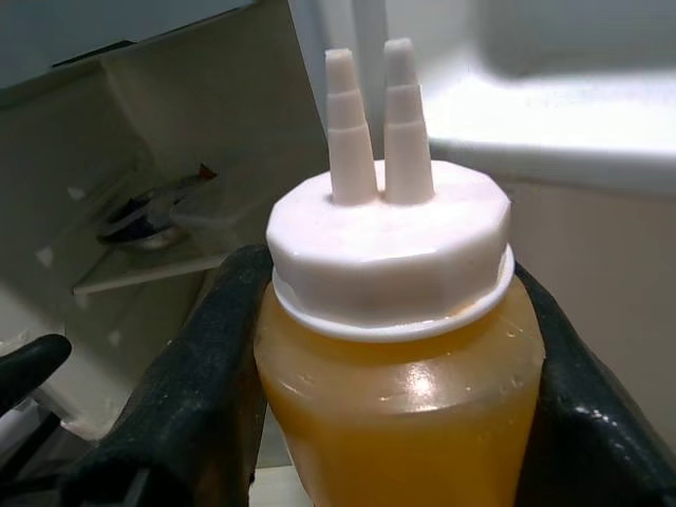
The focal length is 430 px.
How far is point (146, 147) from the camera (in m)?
0.62
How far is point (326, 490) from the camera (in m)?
0.06
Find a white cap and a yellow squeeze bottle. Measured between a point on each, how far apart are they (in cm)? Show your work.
White cap: pixel (388, 254), depth ≈ 5.3 cm
Yellow squeeze bottle: pixel (399, 353), depth ≈ 5.7 cm
Difference in the image plane ≈ 1.3 cm
Depth difference = 5.7 - 5.3 = 0.4 cm
Straight-line distance = sqrt(difference in the image plane^2 + depth difference^2) = sqrt(1.3^2 + 0.4^2) = 1.4 cm
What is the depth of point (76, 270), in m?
0.48
